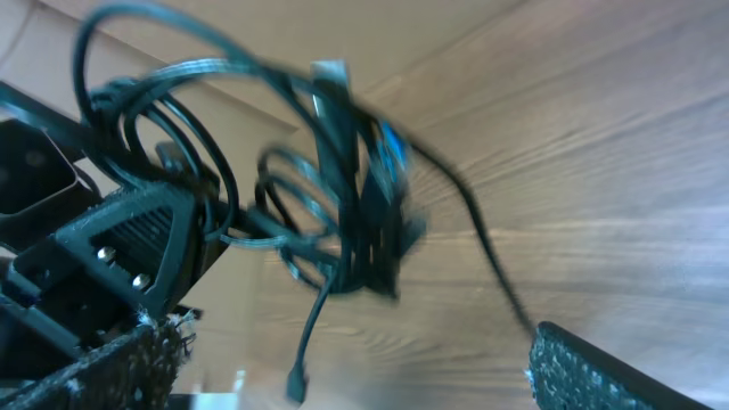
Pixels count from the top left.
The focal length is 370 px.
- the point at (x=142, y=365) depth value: 75 millimetres.
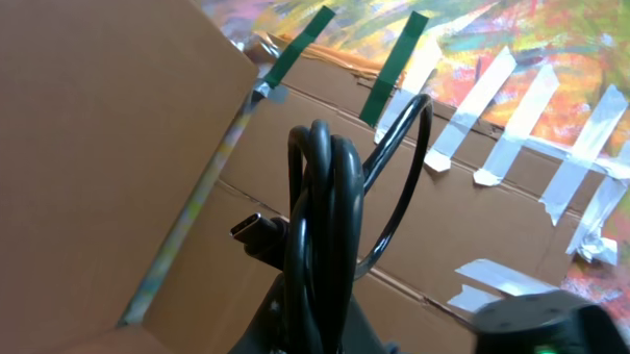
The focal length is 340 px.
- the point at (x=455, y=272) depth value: 726 millimetres.
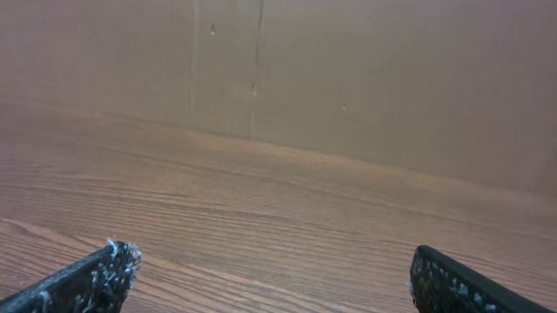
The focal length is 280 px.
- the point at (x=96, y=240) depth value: 332 millimetres.
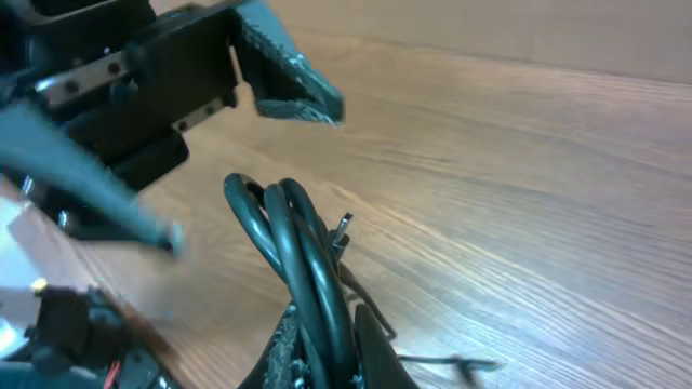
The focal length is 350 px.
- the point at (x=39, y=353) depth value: 392 millimetres.
